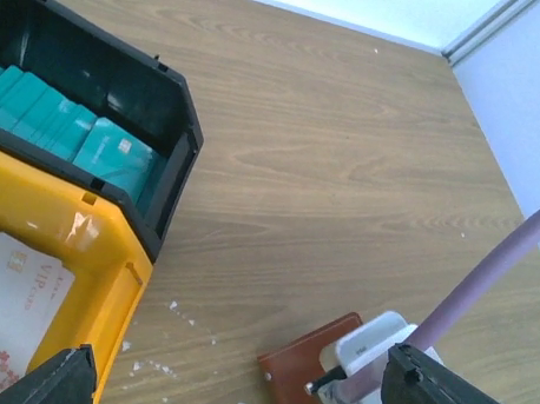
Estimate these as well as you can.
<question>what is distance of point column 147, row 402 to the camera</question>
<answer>About 29.1 cm.</answer>
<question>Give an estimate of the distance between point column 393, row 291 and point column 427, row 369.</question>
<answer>They're about 39.5 cm apart.</answer>
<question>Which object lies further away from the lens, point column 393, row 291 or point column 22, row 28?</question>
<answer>Point column 393, row 291 is the more distant one.</answer>
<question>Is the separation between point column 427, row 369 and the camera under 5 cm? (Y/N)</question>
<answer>N</answer>
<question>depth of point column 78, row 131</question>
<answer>About 33.5 cm from the camera.</answer>
